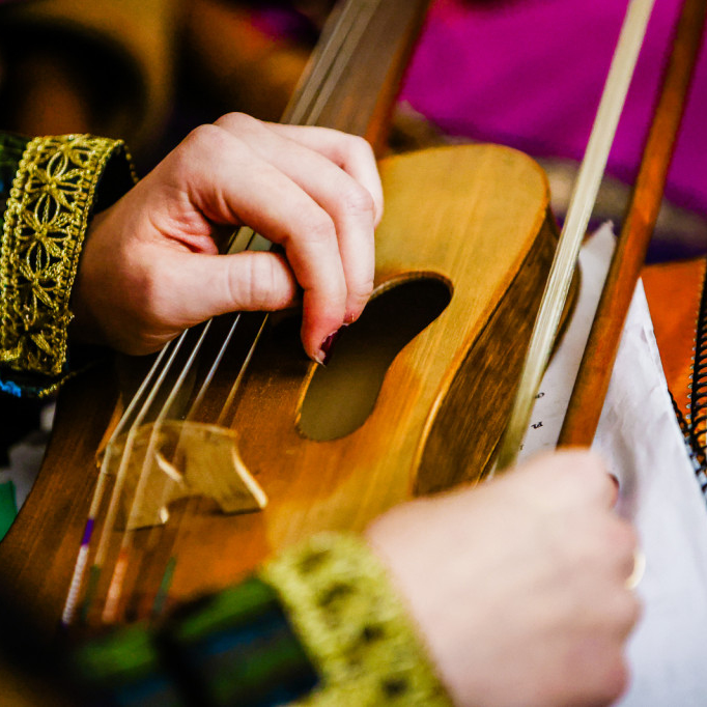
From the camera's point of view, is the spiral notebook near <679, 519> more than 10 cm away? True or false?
true

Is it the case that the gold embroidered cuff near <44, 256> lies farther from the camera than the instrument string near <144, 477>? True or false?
true

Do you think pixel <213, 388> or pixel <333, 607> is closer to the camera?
pixel <333, 607>

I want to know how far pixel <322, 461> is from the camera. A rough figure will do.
roughly 29 cm

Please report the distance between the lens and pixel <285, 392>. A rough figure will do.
roughly 32 cm

